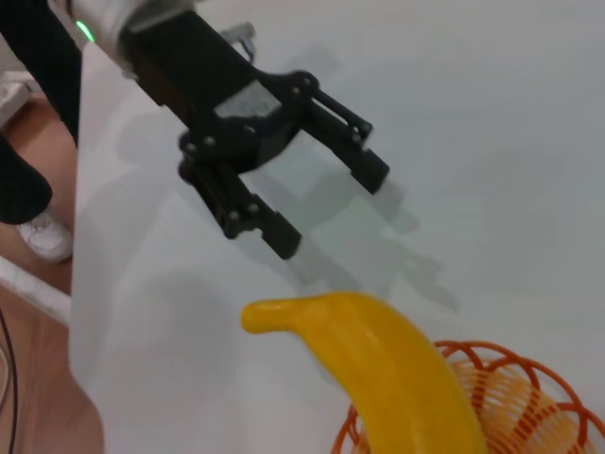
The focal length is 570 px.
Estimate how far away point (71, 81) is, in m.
1.403
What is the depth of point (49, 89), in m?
1.407
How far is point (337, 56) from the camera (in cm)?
53.0
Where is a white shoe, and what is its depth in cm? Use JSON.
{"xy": [43, 237], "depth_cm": 148.8}
